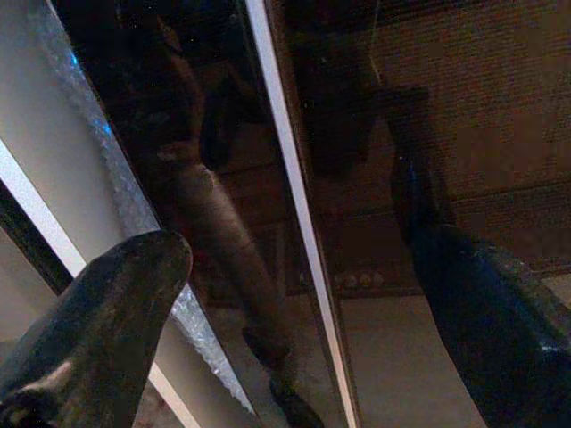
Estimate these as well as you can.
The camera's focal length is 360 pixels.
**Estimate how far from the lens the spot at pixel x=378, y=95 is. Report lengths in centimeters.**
8.5 cm

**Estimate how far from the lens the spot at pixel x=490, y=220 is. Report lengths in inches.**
4.1 in

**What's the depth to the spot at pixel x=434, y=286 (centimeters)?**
8.9 cm

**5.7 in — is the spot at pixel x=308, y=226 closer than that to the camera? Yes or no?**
yes

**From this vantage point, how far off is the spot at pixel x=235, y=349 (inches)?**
6.1 in

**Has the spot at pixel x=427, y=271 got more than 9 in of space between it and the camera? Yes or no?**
no

